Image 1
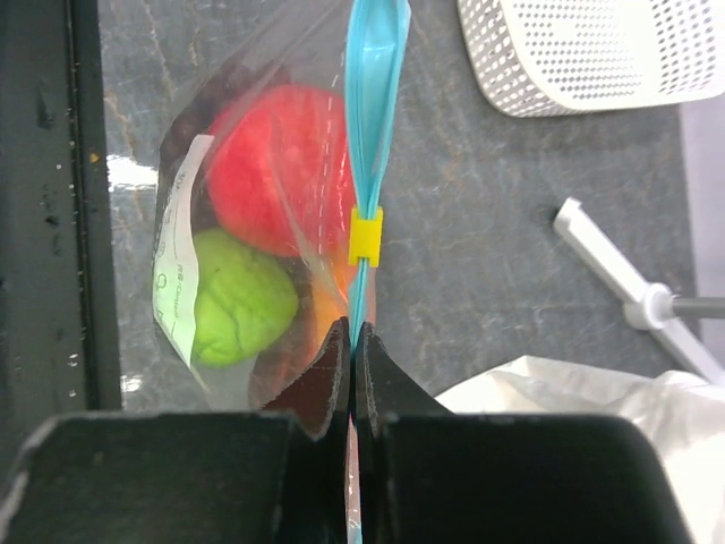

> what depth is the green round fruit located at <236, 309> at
194 millimeters.
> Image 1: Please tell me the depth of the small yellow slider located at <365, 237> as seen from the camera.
108 millimeters.
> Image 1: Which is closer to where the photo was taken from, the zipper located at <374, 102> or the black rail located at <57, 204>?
The zipper.
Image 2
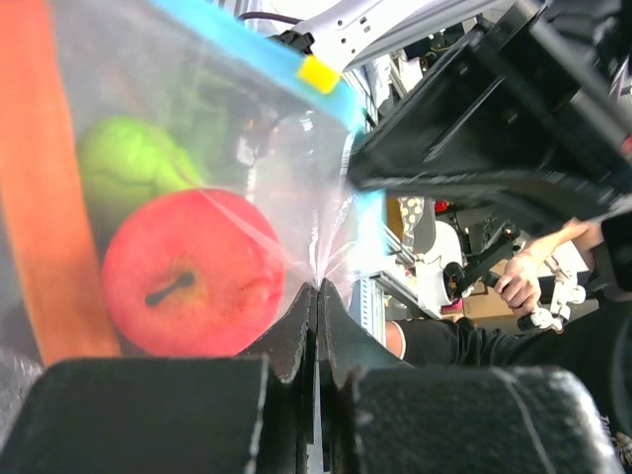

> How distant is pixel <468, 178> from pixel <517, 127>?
39 millimeters.
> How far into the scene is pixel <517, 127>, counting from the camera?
172 millimeters.
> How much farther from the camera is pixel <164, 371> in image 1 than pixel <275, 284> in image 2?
174 millimeters.
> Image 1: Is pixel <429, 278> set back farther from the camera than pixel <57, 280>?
Yes.
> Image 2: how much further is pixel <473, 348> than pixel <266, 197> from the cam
882 millimeters.
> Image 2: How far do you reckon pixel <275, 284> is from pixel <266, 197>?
39 millimeters.
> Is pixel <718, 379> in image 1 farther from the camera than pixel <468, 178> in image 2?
Yes.
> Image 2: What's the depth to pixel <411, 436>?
30 millimeters.
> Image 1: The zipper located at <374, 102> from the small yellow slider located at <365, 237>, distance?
32 millimeters.
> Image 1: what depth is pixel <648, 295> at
515 millimeters.
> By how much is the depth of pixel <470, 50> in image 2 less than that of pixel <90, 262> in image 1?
149 millimeters.
